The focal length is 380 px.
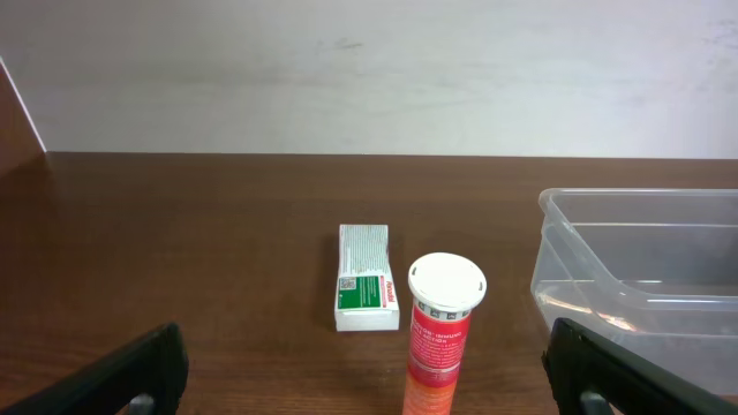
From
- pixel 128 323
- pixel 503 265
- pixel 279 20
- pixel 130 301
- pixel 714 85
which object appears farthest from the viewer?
pixel 714 85

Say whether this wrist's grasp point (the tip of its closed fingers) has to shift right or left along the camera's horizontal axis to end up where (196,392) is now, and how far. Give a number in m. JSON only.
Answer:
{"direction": "left", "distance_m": 0.120}

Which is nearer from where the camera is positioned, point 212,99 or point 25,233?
point 25,233

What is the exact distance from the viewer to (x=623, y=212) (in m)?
0.315

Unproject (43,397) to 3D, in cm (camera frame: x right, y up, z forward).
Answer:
(-5.3, -3.1, 6.1)

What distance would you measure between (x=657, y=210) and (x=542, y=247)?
0.335ft

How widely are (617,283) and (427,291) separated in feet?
0.455

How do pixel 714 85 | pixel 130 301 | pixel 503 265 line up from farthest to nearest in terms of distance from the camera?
pixel 714 85 > pixel 503 265 > pixel 130 301

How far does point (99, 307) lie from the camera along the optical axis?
329mm

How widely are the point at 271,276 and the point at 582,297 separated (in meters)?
0.267

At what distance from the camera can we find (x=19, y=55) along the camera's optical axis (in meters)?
0.553

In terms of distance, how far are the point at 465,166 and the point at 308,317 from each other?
371mm

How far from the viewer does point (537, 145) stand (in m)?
0.616

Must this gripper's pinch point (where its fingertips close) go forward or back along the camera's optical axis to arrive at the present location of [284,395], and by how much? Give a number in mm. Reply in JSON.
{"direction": "forward", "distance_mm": 164}

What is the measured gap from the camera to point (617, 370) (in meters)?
0.069

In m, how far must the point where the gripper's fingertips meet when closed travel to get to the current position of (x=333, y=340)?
0.219

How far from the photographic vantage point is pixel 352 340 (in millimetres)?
300

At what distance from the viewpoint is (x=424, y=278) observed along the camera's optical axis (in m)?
0.163

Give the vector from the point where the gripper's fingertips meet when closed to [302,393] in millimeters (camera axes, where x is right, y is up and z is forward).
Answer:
(-46, -96, 166)

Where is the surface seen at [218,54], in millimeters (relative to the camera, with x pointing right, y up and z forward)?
(-223, 226, 548)

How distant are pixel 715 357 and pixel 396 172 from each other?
405mm

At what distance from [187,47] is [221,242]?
12.60 inches

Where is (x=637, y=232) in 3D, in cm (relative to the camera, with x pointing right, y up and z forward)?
(23.4, -2.1, 32.5)

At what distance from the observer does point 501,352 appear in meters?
0.292

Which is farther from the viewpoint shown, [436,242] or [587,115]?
[587,115]

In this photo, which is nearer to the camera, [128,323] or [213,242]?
[128,323]

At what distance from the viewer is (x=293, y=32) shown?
1.750ft
